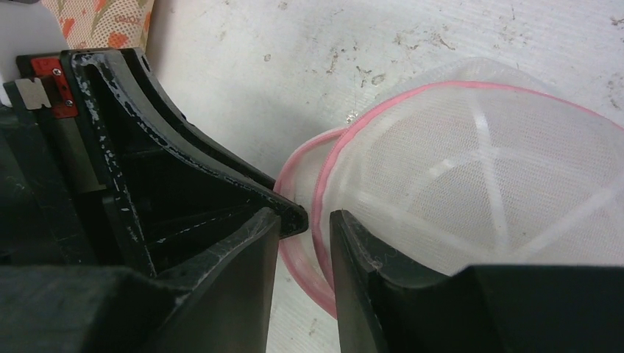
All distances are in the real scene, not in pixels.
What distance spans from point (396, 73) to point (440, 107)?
81 mm

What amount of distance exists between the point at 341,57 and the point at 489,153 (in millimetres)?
133

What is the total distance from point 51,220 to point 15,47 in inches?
2.35

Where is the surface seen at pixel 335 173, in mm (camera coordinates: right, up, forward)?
(13, 1, 158)

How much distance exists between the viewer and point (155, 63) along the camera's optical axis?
12.91 inches

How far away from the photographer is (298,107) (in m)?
0.256

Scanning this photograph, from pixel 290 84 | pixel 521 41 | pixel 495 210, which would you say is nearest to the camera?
pixel 495 210

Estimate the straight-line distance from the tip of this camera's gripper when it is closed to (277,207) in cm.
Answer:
1.9

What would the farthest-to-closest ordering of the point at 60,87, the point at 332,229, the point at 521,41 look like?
the point at 521,41
the point at 332,229
the point at 60,87

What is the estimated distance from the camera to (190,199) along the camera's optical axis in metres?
0.146

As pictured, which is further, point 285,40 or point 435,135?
point 285,40

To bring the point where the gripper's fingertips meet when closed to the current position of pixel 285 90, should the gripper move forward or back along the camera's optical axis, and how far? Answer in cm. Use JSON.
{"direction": "forward", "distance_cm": 11.3}

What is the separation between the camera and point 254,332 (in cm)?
9.9

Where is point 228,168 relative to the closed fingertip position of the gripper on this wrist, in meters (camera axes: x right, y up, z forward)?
(-0.036, 0.022, 0.003)

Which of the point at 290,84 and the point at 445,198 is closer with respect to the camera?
the point at 445,198

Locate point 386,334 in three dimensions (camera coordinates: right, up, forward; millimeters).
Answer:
(15, -31, 61)

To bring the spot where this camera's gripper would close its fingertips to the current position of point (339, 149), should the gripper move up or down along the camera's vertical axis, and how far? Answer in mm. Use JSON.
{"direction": "up", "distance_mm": 31}

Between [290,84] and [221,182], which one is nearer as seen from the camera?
[221,182]

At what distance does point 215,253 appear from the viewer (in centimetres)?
9.0

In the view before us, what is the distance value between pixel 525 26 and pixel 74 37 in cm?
38.3

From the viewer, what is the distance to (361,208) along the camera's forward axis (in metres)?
0.157

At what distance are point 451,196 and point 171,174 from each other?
137 millimetres

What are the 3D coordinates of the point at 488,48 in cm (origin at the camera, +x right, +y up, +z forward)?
(11.5, 8.2, 20.4)

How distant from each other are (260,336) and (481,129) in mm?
140

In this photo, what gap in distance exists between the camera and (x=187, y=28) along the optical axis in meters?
0.314

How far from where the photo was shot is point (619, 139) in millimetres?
166

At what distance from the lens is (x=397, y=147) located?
158 mm
